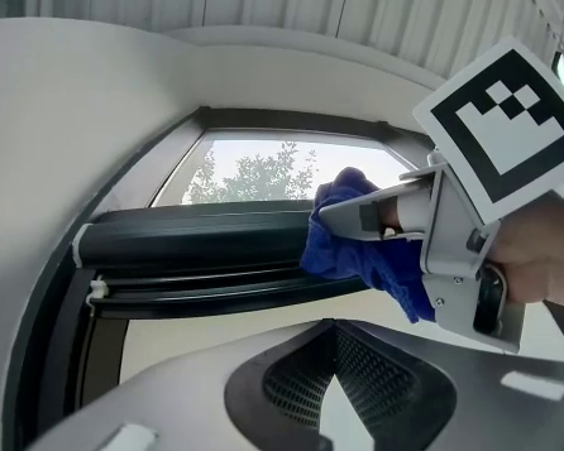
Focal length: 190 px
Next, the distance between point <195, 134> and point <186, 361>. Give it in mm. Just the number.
824

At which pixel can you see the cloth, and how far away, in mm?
<359, 249>, 141 millimetres

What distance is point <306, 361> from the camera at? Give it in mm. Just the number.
62

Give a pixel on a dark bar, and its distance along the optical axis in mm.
<190, 239>, 190 millimetres

